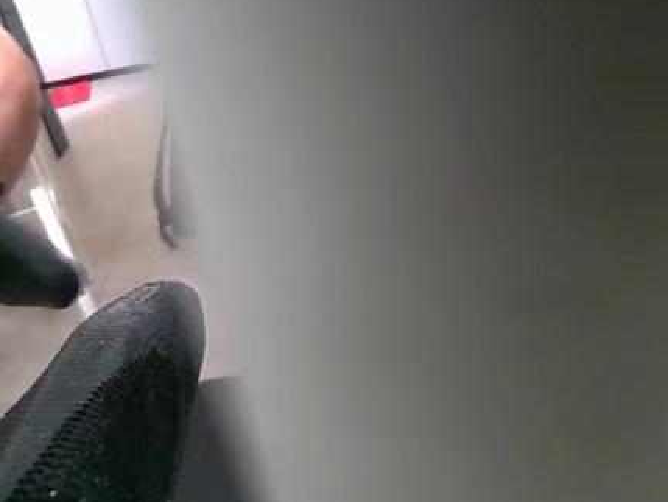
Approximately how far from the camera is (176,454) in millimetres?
80

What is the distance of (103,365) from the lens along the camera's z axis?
6.9cm

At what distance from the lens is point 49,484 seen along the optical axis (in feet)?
0.20

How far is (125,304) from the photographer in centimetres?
8.4

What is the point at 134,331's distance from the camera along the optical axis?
3.62 inches

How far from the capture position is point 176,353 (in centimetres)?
9.3

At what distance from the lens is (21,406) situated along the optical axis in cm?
6.7
